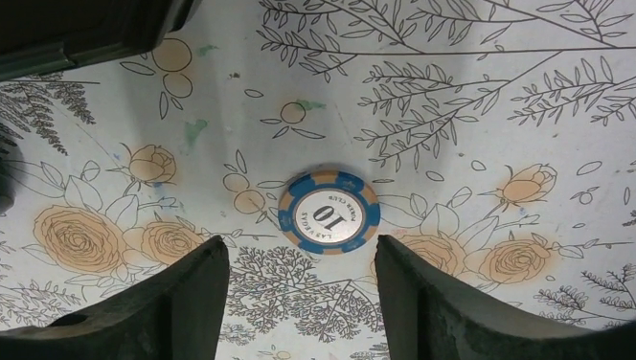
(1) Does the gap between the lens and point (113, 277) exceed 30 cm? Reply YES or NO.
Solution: NO
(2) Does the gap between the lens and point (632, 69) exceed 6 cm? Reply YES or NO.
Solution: YES
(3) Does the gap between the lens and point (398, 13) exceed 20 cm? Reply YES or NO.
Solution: NO
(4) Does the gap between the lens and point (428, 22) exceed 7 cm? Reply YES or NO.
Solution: YES
